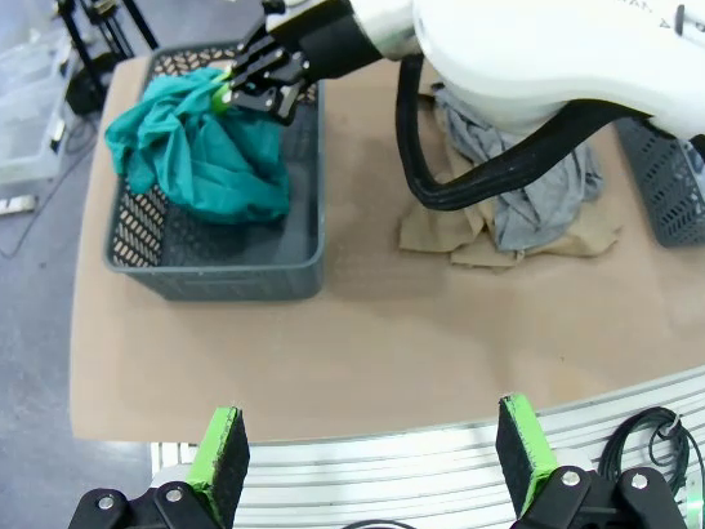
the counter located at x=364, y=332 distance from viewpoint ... 20.6 in
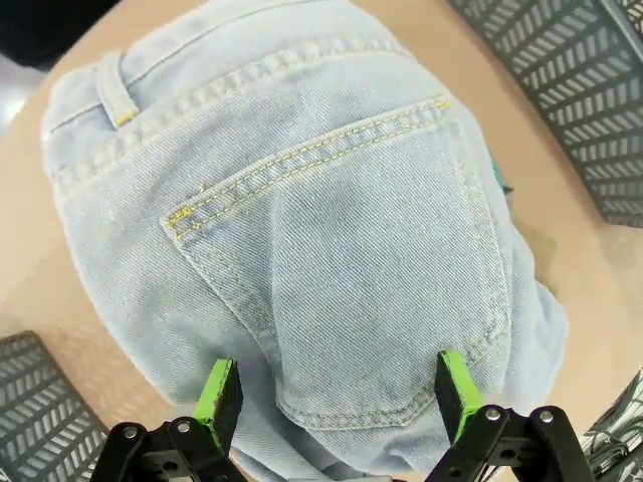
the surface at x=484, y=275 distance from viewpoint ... 5.5 in
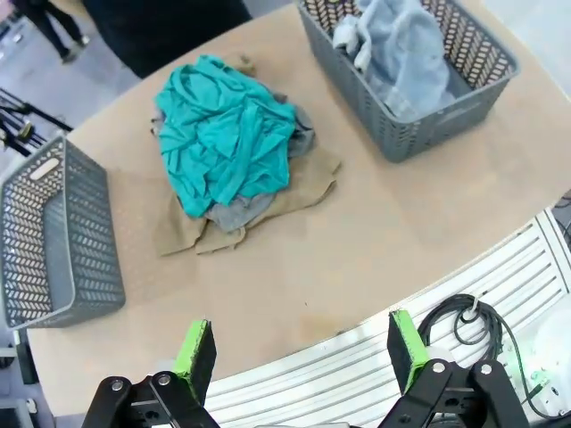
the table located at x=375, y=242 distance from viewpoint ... 16.8 in
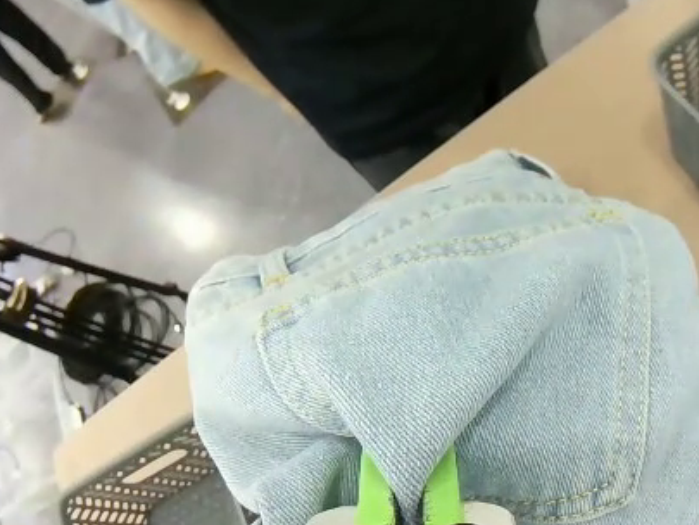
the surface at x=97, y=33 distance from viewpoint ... 107.1 in
